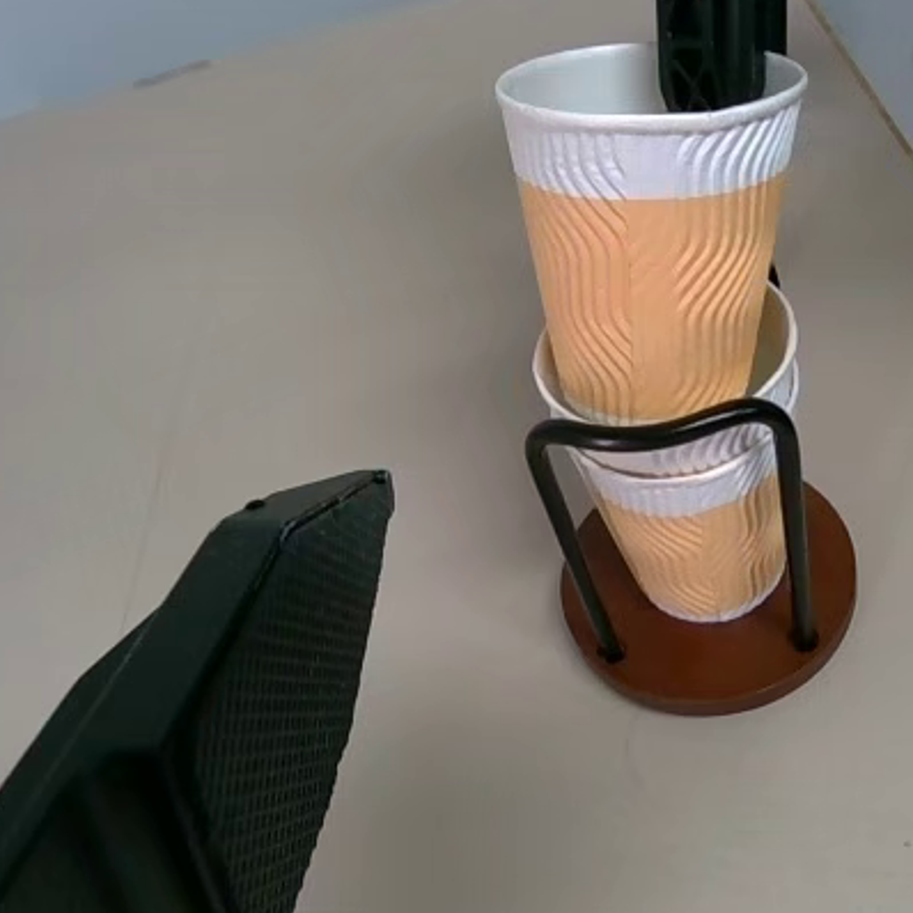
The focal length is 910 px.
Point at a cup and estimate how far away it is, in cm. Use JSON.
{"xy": [650, 203], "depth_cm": 18.6}
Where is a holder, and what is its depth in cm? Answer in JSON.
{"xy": [737, 666], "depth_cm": 28.1}
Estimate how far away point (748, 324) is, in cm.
21.7
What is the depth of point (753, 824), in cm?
26.1
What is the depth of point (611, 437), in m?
0.210
